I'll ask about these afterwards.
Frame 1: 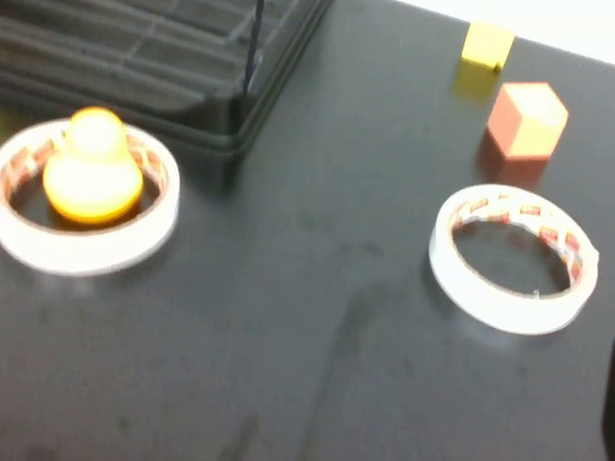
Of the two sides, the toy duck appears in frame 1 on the left.
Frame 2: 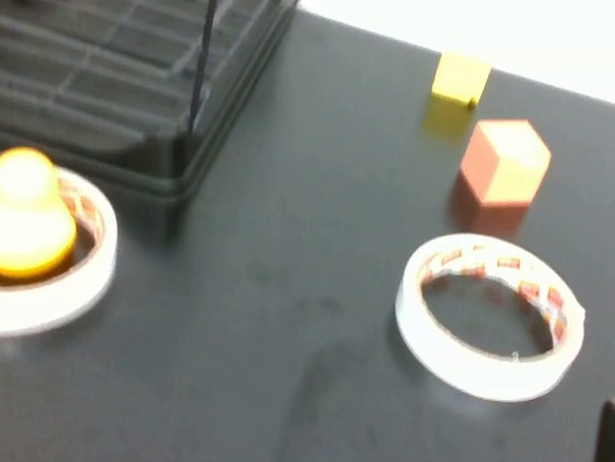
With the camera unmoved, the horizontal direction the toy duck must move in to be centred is right.
